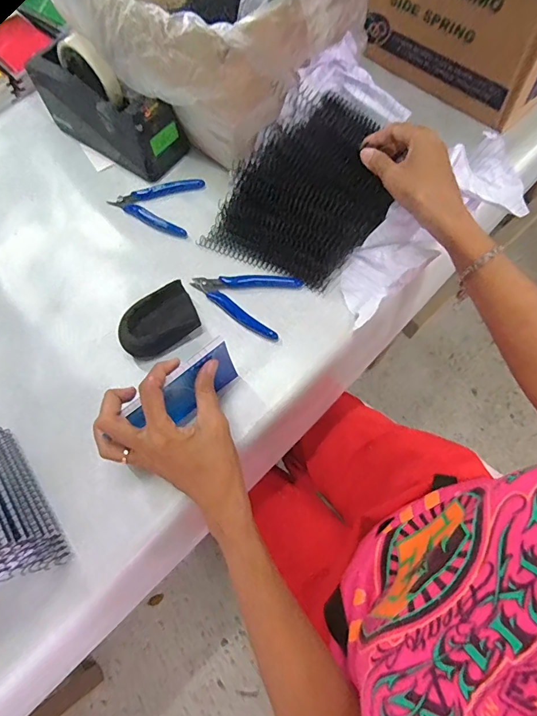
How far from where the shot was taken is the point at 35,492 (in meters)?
0.398

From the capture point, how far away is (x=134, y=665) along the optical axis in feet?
3.219

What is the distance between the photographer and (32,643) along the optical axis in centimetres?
35.5

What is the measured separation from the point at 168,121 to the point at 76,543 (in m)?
0.476

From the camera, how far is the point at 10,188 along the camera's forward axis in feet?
1.867

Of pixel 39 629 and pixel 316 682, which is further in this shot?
pixel 39 629

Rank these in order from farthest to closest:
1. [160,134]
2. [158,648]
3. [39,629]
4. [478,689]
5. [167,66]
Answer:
[158,648], [160,134], [167,66], [39,629], [478,689]

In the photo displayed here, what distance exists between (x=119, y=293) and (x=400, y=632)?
0.424 metres

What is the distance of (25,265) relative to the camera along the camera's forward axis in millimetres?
515

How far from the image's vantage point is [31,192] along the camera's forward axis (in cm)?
56.5

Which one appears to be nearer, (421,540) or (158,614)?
(421,540)

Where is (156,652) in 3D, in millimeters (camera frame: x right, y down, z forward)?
(-267, 705, 996)

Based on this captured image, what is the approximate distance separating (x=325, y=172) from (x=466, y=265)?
0.624 ft

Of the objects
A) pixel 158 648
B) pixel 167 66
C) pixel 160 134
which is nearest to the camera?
pixel 167 66

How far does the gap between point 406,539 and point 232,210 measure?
1.303 feet

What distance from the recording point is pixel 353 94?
0.541 meters

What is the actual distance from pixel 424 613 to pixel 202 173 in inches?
20.67

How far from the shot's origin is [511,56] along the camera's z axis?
1.615ft

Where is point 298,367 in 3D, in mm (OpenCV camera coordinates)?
(32, 10, 448)

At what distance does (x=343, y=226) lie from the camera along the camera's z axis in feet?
1.573

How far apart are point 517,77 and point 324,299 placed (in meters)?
0.344

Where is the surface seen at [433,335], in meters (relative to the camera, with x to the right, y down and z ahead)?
(0.484, -0.067, 1.255)

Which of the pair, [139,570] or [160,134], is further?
[160,134]
